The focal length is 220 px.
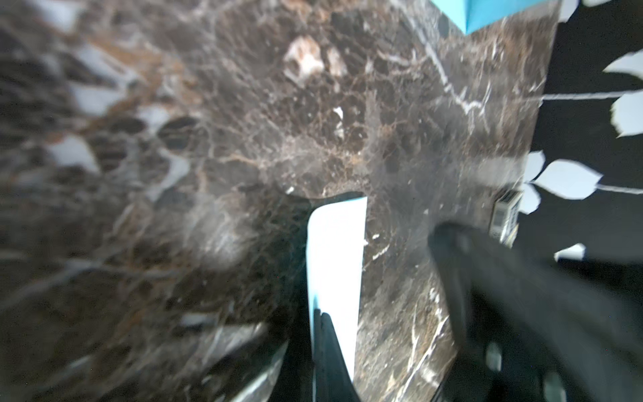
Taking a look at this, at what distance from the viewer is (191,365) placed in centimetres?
6.7

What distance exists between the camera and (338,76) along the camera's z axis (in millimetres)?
85

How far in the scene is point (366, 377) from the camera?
0.493 feet

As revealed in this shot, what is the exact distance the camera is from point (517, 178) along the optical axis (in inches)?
17.45

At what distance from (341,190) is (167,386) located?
0.083 metres

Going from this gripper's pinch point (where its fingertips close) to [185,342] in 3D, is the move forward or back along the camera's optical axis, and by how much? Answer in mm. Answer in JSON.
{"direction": "back", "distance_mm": 30}

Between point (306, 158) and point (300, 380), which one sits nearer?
point (300, 380)

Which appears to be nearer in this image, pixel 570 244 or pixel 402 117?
pixel 402 117

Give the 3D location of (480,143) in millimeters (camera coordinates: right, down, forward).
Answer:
(168, -50, 230)

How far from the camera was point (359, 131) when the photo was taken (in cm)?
9.9

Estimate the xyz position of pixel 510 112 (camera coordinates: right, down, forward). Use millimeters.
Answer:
(259, -103, 298)

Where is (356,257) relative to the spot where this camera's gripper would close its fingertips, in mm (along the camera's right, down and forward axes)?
(20, -21, 19)

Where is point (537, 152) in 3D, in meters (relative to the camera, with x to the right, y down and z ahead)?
(0.526, -0.094, 0.534)

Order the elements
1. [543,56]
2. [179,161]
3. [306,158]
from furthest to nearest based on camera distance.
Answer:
[543,56]
[306,158]
[179,161]

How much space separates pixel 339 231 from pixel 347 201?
1.3 cm

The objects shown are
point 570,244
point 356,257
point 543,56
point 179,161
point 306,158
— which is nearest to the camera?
point 179,161

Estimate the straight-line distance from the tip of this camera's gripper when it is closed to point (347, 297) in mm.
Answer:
24

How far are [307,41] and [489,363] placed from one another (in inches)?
5.31

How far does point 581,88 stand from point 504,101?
1.344 feet

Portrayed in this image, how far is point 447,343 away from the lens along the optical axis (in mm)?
293

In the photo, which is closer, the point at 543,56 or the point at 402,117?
the point at 402,117

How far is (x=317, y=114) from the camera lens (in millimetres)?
82

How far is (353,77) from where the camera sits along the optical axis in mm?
91

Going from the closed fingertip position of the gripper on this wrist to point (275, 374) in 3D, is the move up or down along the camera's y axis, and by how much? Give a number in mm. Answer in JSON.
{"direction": "down", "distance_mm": 18}

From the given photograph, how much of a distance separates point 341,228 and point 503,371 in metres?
0.082

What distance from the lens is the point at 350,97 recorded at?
92mm

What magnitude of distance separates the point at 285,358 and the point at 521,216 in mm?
729
